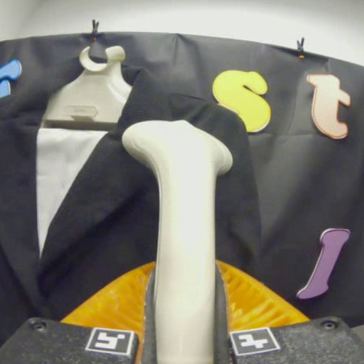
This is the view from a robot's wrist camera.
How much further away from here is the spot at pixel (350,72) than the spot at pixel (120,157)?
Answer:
About 55.2 cm.
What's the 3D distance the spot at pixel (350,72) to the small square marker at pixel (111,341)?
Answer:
About 117.6 cm.
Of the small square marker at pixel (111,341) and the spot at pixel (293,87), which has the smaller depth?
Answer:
The small square marker at pixel (111,341).
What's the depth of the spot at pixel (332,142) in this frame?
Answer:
About 76.2 cm.
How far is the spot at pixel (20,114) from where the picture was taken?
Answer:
About 26.5 cm.
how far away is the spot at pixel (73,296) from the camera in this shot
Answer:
About 20.7 cm.
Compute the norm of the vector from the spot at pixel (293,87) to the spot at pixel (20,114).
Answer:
About 85.2 cm.
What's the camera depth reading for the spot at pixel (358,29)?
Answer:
About 102.1 cm.
